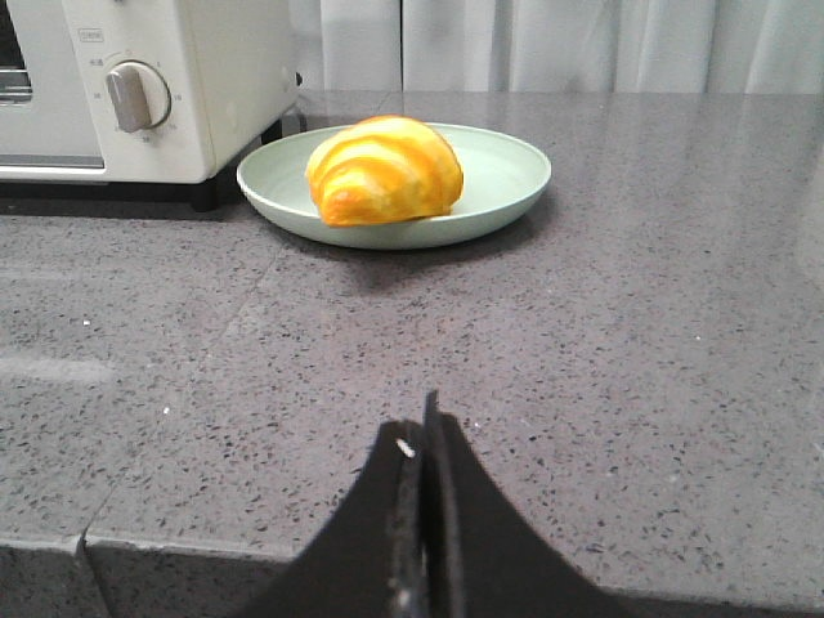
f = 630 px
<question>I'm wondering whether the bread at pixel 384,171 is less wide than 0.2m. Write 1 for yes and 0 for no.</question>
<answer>1</answer>
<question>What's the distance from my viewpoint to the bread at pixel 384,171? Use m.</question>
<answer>0.297</answer>
